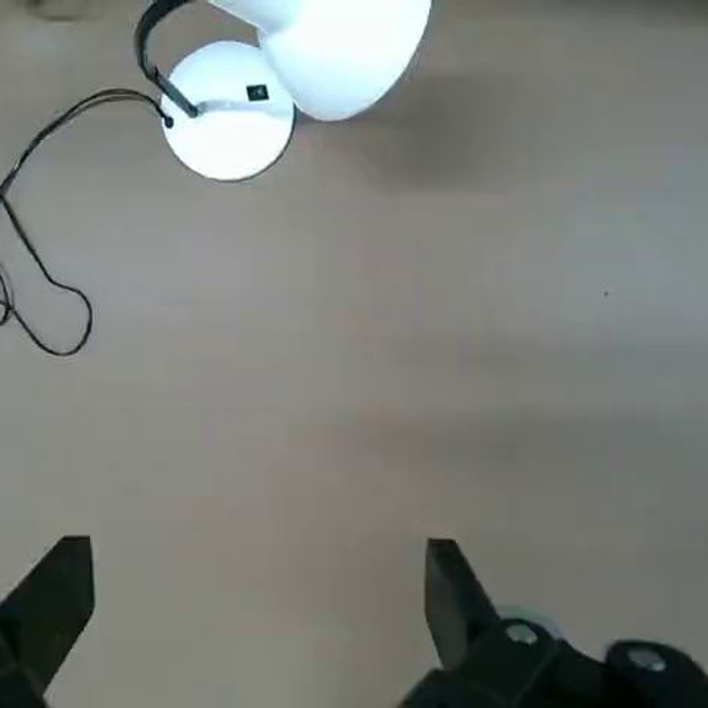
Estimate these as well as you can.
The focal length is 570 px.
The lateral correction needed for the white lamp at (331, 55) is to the right.
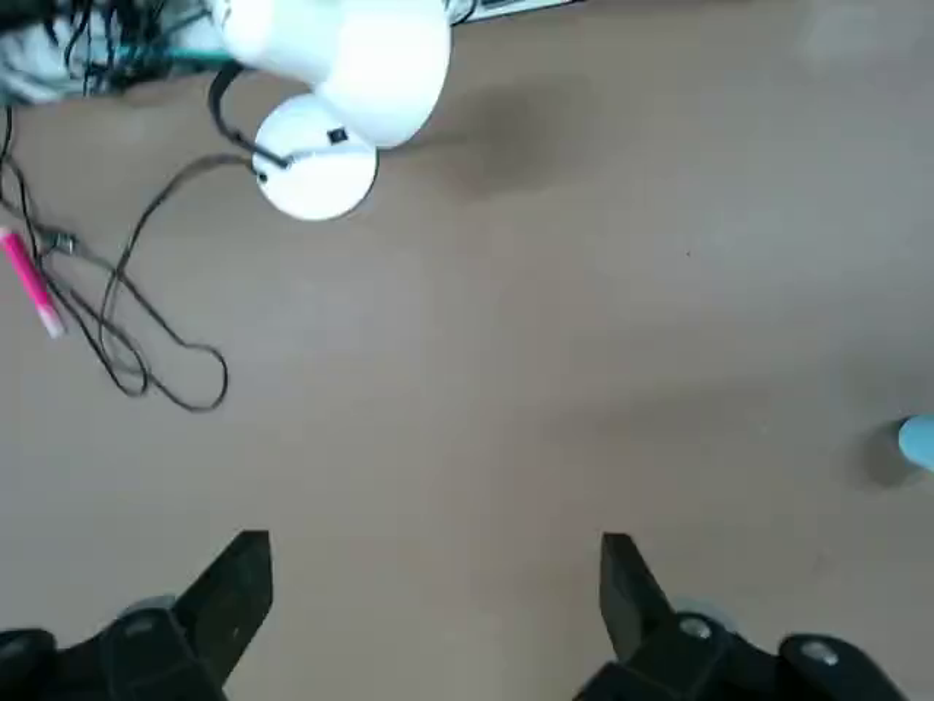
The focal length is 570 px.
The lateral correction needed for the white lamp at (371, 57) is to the left.
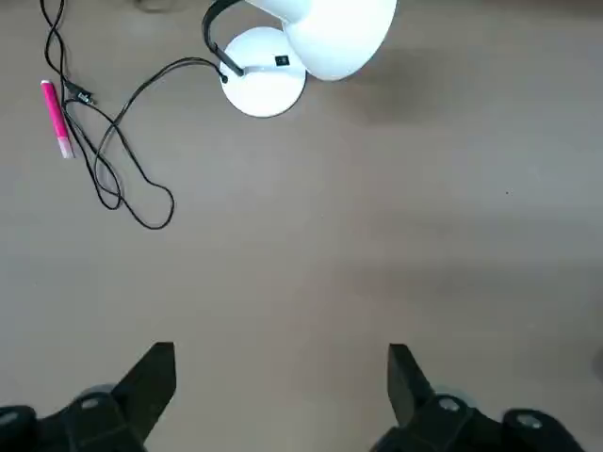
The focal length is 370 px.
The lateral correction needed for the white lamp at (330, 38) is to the right.
